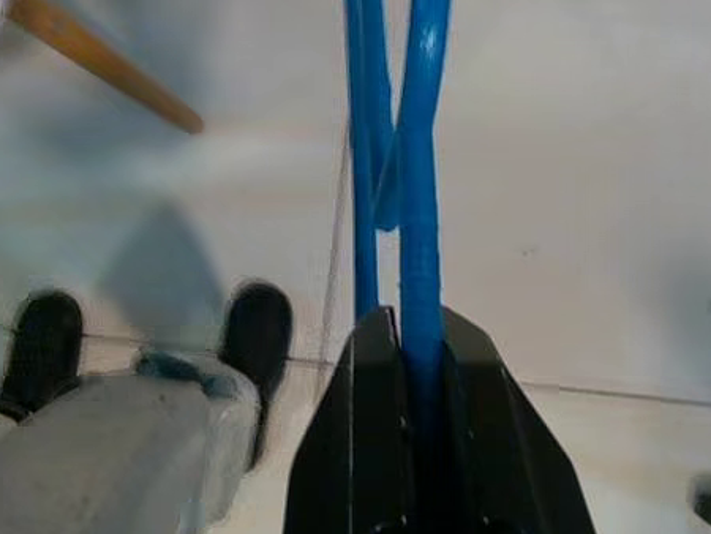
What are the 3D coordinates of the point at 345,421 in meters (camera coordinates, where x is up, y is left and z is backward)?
(-0.018, 0.001, -0.075)

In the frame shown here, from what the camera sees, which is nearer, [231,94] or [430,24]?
[430,24]

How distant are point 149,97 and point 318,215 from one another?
0.184m

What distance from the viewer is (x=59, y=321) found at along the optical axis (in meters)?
0.623

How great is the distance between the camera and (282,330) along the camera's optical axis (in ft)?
2.027

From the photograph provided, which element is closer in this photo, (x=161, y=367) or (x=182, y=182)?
(x=161, y=367)

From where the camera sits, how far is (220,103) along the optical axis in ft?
1.903

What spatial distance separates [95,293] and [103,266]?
1.08 inches

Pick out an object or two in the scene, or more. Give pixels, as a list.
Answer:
- blue hanger (424, 76)

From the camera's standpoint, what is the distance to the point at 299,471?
0.072 metres

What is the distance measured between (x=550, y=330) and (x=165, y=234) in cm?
37.5

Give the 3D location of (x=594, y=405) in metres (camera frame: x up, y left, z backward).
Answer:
(-0.130, -0.226, -0.608)

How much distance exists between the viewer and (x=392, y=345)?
0.281 feet

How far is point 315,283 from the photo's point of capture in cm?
60.4

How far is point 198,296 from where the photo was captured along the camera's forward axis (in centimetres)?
61.0

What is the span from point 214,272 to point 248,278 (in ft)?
0.110

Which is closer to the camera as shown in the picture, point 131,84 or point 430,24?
point 430,24

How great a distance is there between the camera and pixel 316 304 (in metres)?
0.608
